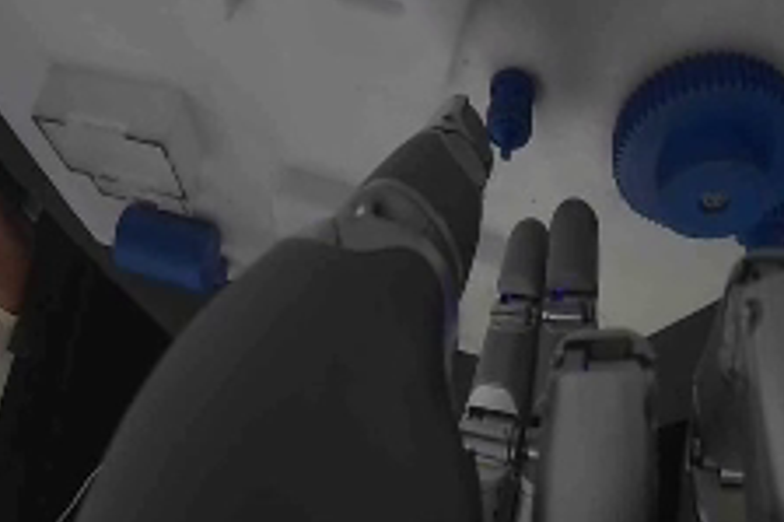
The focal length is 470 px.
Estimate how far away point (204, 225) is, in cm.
25.3
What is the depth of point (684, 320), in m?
0.231
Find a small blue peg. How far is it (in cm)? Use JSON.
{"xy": [509, 110], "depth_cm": 12.9}
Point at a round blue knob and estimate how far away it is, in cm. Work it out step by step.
Position in the image: (705, 141)
Endpoints: (691, 235), (730, 50)
Span in pixels = √((730 − 691)² + (235 − 50)²) = 189 px
Actual span ≈ 4.9 cm
Distance from the camera = focal length × actual span / span in pixels = 470 × 4.9 / 189 = 12.2 cm
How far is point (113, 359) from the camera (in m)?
1.198
